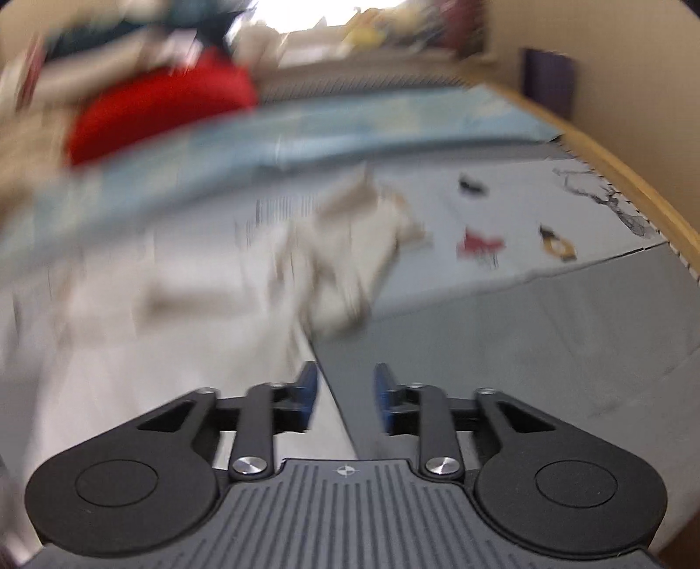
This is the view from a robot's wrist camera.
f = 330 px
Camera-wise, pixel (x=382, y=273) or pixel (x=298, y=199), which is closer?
Between pixel (x=382, y=273) and pixel (x=298, y=199), the one that comes first in depth is pixel (x=382, y=273).
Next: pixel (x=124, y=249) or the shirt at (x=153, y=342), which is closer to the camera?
In this photo, of pixel (x=124, y=249) and the shirt at (x=153, y=342), the one closer to the camera is the shirt at (x=153, y=342).
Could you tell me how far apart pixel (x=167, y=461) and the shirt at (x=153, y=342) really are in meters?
The real-world distance between pixel (x=167, y=461) and the shirt at (x=153, y=342) is approximately 0.387 meters.
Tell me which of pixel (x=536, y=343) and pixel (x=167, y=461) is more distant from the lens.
Given pixel (x=536, y=343) and pixel (x=167, y=461), the farther one from the lens is pixel (x=536, y=343).
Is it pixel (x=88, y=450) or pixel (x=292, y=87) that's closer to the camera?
When pixel (x=88, y=450) and pixel (x=292, y=87) are compared by distance to the camera, the closer is pixel (x=88, y=450).
